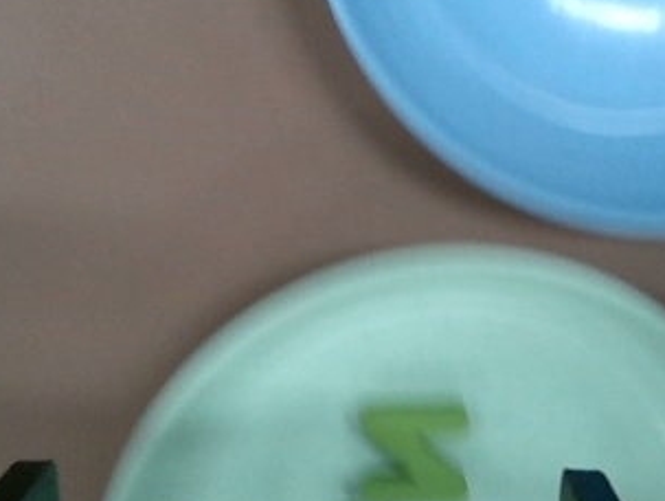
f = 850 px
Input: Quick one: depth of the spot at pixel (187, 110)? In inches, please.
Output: 9.4 inches
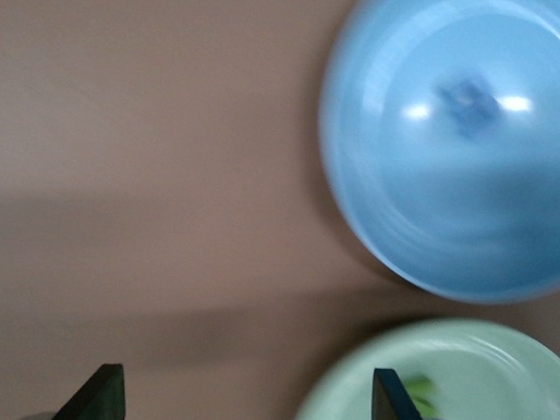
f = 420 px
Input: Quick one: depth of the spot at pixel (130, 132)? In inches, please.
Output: 9.2 inches
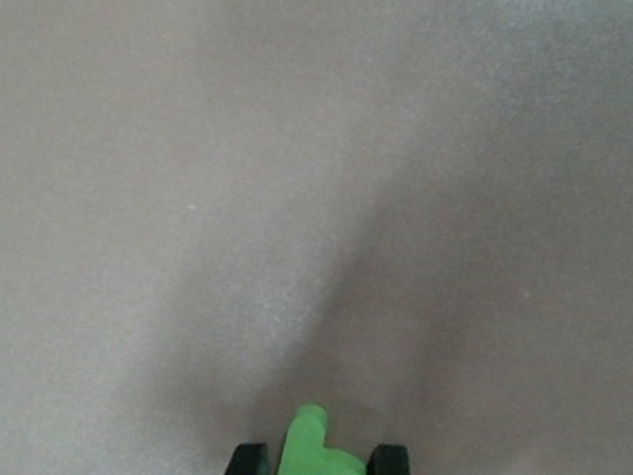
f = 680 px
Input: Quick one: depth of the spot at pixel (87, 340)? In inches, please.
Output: 6.4 inches
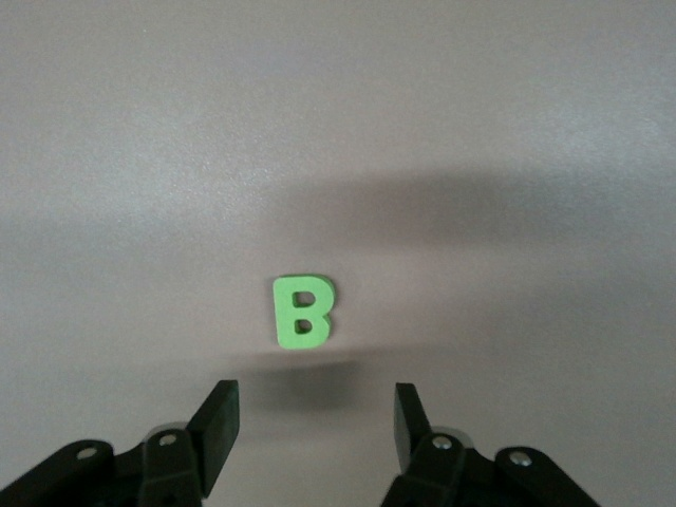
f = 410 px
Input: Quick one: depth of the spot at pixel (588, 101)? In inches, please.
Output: 6.4 inches
